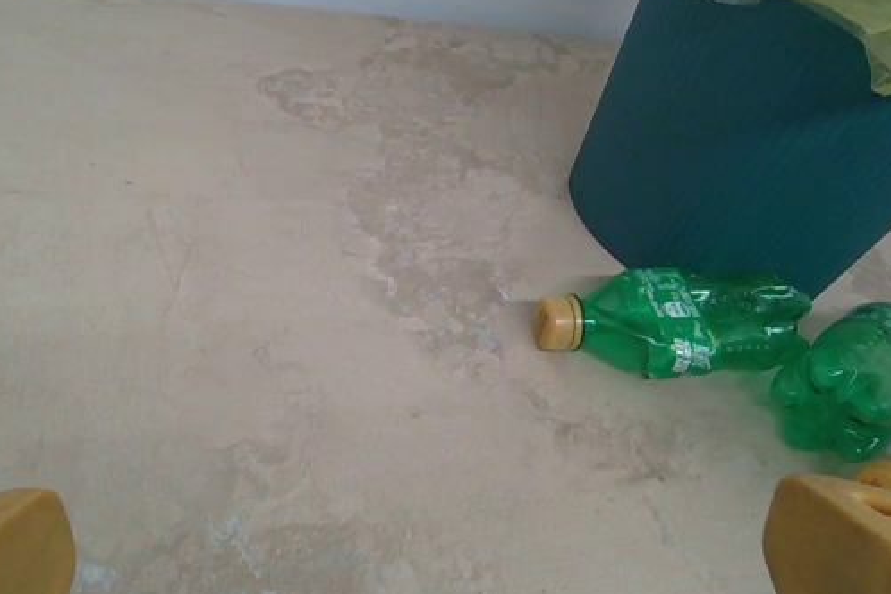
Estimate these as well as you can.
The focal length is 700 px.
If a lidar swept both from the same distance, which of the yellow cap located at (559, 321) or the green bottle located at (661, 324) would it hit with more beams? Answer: The green bottle
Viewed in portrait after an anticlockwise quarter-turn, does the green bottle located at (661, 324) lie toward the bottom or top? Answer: Top
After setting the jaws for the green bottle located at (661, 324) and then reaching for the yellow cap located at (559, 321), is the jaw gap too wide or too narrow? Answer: Too wide
